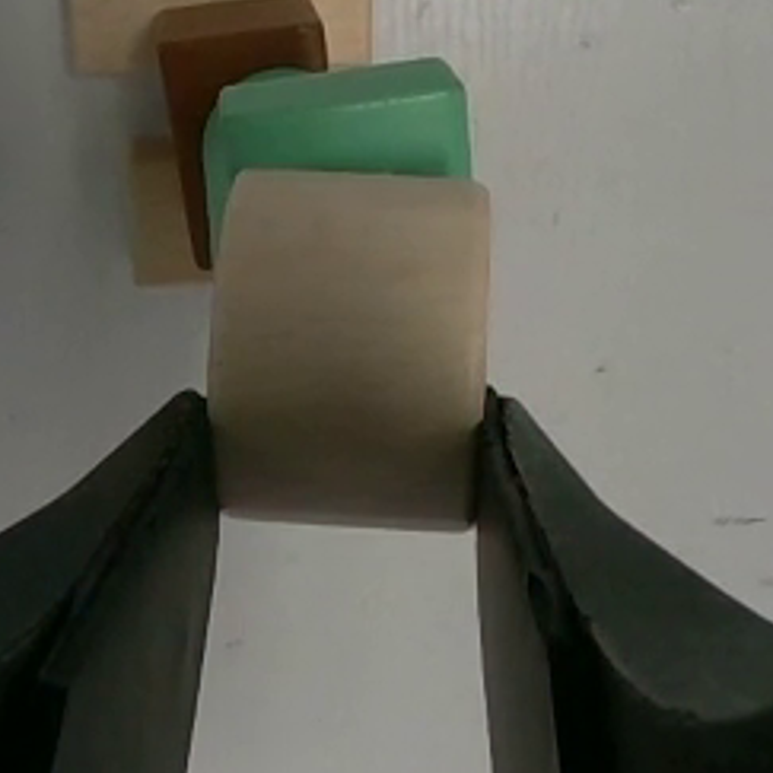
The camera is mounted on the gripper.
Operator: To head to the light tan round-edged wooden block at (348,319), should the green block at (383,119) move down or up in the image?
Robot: down
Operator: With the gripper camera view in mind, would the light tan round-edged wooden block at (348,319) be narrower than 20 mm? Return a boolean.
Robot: false
